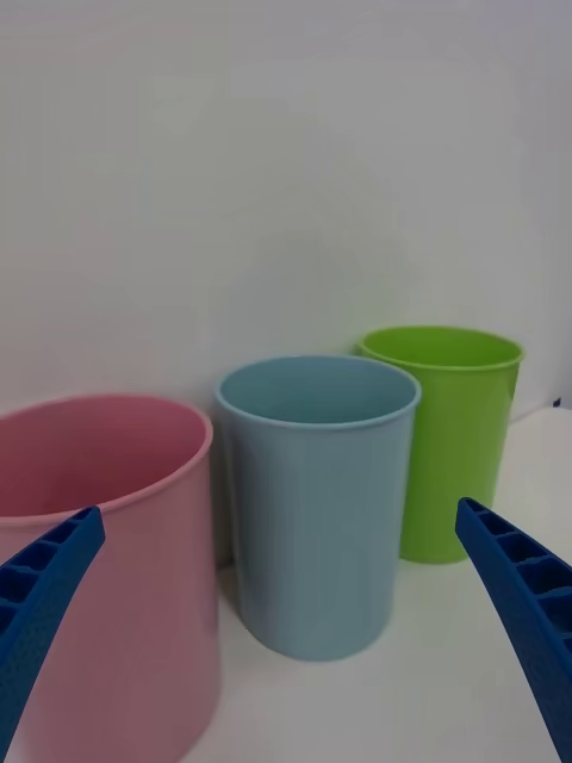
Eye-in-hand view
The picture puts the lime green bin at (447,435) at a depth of 443 millimeters.
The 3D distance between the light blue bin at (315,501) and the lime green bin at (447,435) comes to 174 millimeters.
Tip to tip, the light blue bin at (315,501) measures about 268 millimeters.
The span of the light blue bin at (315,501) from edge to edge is 144 millimeters.
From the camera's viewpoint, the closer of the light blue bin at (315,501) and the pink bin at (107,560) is the pink bin.
